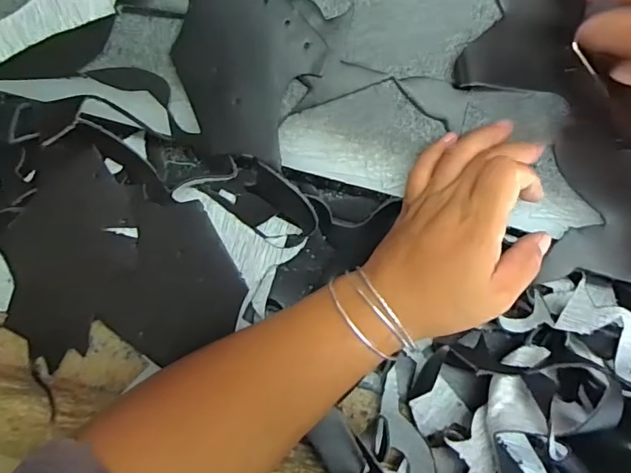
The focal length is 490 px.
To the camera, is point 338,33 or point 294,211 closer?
point 338,33

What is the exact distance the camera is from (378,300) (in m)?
0.29

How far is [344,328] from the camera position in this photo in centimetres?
29.2

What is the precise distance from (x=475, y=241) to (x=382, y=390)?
5.62 inches

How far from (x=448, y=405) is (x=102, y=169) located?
1.005ft

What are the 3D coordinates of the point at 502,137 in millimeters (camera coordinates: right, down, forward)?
(123, -66, 313)

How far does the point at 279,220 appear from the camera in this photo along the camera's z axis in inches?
14.73

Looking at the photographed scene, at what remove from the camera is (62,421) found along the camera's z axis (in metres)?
0.34

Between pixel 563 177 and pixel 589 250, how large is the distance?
0.05 meters

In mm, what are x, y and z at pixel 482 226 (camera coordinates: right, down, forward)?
(95, -6, 277)

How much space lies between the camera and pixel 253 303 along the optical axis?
35.8 centimetres

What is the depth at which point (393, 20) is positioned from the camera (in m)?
0.32

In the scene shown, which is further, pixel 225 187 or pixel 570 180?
pixel 225 187

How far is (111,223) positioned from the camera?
0.36 m

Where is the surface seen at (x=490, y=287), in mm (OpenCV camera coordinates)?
(105, 29, 293)

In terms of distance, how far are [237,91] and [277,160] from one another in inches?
2.15

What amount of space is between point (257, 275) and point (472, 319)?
153mm

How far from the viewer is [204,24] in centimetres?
31.8

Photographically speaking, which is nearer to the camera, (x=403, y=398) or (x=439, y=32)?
(x=439, y=32)

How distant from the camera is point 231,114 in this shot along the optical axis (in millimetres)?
328

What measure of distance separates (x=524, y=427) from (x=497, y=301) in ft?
0.29
